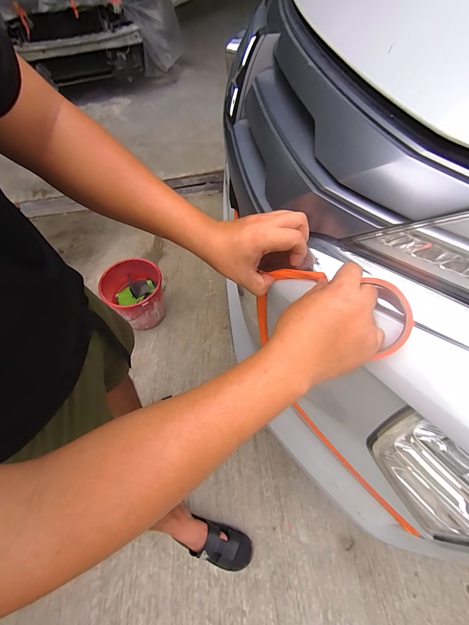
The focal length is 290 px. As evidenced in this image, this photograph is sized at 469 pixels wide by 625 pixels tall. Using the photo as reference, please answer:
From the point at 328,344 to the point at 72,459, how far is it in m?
0.23

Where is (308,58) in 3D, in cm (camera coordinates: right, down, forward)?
(11.7, -40.1, 45.6)

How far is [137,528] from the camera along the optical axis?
0.674 ft

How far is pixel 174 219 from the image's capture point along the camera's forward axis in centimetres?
36.1

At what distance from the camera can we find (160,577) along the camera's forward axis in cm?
93.4

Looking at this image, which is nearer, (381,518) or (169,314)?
(381,518)

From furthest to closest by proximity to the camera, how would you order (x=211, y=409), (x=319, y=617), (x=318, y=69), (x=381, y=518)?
1. (x=319, y=617)
2. (x=381, y=518)
3. (x=318, y=69)
4. (x=211, y=409)

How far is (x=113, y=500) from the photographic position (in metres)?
0.20

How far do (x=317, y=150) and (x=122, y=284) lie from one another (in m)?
1.17

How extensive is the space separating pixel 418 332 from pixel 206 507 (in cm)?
103.0

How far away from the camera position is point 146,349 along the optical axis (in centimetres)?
136.7

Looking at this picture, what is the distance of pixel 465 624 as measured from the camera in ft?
2.92

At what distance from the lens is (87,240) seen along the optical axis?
5.893 feet

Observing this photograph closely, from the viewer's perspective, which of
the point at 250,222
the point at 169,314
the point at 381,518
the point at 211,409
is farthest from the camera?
the point at 169,314

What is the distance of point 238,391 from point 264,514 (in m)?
1.02

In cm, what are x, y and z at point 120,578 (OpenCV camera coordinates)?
(-37.5, 87.2, 94.4)

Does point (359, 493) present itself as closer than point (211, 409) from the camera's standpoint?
No

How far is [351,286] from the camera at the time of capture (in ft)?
0.88

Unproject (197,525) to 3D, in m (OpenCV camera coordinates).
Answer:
(-0.120, 0.688, 0.930)

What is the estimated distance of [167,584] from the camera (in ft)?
3.02

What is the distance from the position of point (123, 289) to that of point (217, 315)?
0.47 m

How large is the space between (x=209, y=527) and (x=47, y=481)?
3.117 feet

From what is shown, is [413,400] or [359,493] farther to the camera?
[359,493]
